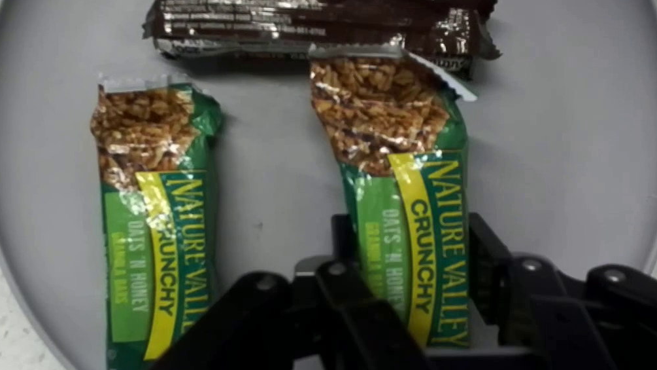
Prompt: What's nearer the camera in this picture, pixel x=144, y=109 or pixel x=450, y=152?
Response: pixel x=450, y=152

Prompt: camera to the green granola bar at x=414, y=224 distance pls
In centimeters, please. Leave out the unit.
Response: 14.9

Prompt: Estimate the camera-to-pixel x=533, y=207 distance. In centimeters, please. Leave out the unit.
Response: 19.2

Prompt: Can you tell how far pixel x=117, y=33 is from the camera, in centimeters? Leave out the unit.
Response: 19.3

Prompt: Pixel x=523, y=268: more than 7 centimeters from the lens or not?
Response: Yes.

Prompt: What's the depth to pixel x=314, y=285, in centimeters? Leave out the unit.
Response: 12.9

